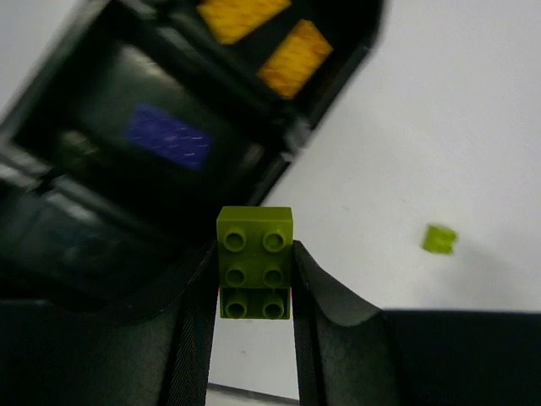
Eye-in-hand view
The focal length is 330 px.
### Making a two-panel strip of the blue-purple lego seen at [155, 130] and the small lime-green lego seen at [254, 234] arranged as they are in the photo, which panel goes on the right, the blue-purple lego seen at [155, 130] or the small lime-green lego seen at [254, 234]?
the small lime-green lego

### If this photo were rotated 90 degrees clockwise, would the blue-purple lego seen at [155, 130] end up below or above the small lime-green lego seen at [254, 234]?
above

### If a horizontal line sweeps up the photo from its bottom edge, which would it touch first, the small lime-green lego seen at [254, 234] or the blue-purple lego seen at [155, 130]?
the small lime-green lego

